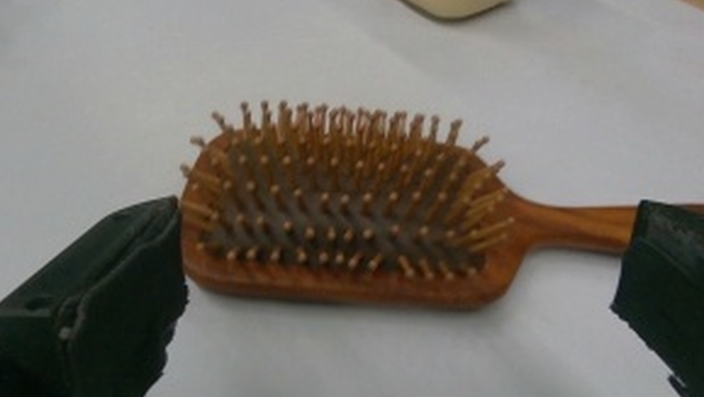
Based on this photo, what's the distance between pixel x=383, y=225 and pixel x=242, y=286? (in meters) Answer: That's roughly 0.054 meters.
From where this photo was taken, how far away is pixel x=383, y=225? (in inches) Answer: The depth is 7.4 inches.
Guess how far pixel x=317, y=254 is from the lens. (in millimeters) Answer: Depth: 184 millimeters.
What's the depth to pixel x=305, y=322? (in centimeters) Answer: It's 18.8 centimeters away.
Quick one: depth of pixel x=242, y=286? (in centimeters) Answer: It's about 18.2 centimeters away.
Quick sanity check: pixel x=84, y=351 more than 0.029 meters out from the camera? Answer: Yes.
